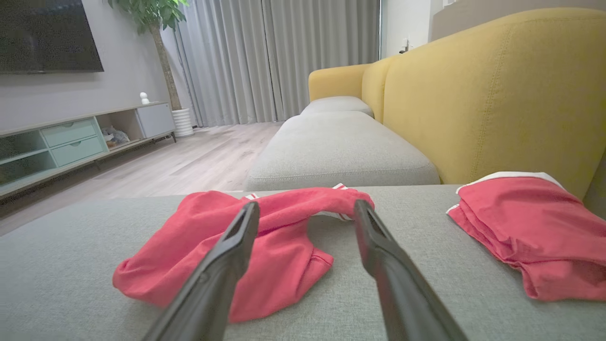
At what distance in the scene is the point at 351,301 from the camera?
216mm

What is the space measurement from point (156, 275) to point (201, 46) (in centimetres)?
412.9

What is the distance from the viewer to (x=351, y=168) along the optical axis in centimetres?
64.5

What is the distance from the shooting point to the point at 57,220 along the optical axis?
0.436 meters

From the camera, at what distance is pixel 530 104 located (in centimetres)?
45.9

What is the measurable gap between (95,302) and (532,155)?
798mm

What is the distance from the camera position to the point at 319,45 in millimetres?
3257

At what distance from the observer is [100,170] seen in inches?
83.65

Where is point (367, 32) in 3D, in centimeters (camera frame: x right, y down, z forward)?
(87.4, -212.8, 313.0)

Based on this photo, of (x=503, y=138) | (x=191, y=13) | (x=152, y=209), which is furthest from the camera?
(x=191, y=13)

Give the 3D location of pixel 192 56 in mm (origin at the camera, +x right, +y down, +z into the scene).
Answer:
(-1674, -2018, 3481)

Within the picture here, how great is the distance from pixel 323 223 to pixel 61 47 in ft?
9.532

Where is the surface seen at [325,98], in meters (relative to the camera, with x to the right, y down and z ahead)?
(0.248, -0.999, 2.553)

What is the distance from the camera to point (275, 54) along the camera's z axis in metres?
3.354

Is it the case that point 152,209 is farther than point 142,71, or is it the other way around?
point 142,71

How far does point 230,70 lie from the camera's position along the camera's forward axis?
3.510 meters

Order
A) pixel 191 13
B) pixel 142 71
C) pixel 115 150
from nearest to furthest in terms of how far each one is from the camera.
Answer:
1. pixel 115 150
2. pixel 142 71
3. pixel 191 13

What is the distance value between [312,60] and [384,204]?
11.498 feet

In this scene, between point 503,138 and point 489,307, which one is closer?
point 489,307

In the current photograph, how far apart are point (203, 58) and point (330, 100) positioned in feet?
7.664

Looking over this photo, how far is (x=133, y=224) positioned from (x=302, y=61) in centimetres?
354.1

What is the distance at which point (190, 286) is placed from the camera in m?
0.065

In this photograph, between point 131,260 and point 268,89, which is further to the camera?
point 268,89
